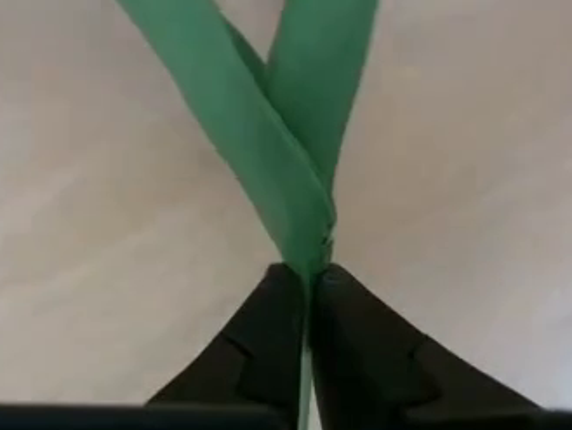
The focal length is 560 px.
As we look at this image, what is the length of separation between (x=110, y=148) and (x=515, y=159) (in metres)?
0.098

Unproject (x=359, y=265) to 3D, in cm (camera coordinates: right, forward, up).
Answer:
(1.8, 14.5, -1.2)

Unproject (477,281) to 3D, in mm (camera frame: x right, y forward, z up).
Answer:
(48, 148, -16)

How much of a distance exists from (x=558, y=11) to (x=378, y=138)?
5.0 cm

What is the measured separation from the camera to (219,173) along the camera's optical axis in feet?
0.448

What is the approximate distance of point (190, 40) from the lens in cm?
12.6

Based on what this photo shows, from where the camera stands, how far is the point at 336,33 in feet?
0.423

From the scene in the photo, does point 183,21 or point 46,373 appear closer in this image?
point 183,21

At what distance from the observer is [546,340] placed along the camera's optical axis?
153 millimetres

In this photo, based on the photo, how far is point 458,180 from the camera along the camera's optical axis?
0.463 feet

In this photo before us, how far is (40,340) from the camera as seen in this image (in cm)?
14.4

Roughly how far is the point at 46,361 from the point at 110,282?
0.029 meters

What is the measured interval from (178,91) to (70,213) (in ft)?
0.134

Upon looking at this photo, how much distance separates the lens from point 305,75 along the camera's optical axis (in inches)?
5.14

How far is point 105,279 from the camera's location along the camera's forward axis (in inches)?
5.55

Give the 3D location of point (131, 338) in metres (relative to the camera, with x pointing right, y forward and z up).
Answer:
(-0.041, 0.145, -0.032)

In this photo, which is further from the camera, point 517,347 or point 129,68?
point 517,347

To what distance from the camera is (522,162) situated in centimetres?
14.1

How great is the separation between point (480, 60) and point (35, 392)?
0.463 ft

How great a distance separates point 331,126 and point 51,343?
91 millimetres

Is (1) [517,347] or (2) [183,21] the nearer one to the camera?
(2) [183,21]
